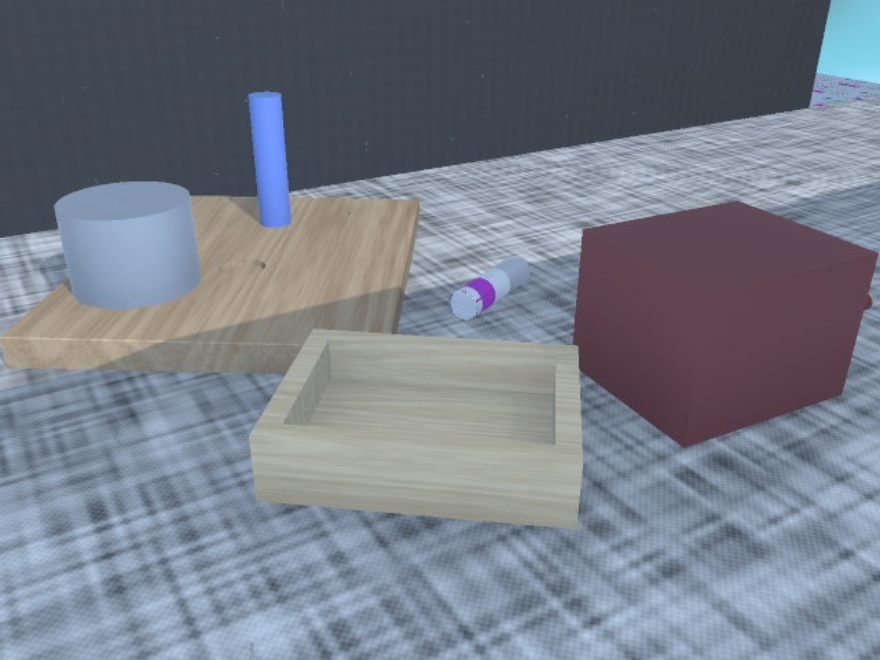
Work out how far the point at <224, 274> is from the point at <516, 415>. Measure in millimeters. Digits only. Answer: 167
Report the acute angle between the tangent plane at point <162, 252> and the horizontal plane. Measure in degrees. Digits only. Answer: 90
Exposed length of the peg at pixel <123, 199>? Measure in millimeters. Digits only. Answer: 39
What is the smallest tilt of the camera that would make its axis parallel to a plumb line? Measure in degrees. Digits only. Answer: 63
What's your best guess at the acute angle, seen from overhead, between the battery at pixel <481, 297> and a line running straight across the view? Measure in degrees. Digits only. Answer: 57
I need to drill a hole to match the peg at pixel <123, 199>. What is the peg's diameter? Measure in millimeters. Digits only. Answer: 55
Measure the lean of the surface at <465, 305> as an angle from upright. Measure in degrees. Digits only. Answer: 0
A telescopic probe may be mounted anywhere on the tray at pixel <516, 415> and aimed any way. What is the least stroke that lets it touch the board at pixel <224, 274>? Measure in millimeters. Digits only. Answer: 7
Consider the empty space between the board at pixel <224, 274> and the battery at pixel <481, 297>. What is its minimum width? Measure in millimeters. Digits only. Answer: 22
